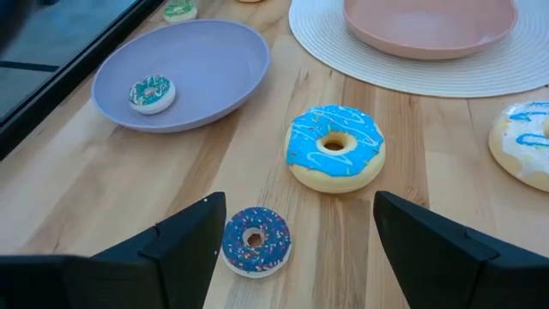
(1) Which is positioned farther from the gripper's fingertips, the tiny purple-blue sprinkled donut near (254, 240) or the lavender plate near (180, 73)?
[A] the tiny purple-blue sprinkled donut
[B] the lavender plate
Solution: B
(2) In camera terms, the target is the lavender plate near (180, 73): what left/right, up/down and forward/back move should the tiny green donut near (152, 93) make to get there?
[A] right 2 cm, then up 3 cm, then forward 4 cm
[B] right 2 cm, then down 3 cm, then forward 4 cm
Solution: A
